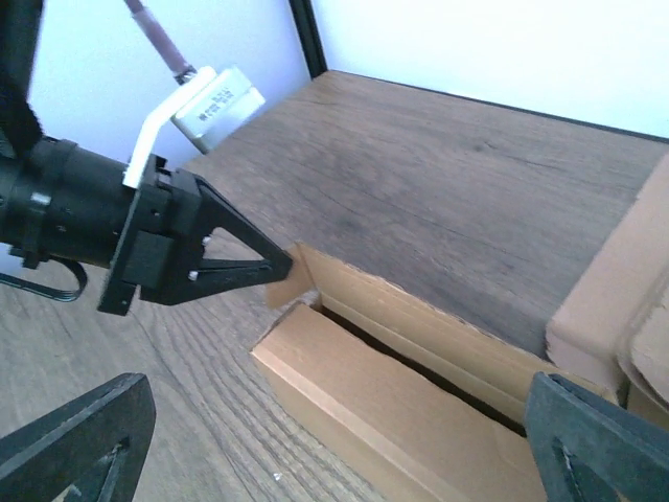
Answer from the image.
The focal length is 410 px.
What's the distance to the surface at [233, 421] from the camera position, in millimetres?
337 millimetres
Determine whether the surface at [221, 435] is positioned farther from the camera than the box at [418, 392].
Yes
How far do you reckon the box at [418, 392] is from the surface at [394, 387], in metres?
0.014 metres
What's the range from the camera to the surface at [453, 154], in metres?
0.508 metres
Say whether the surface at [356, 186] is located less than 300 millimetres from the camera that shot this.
No
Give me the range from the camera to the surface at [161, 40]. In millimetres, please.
197 millimetres
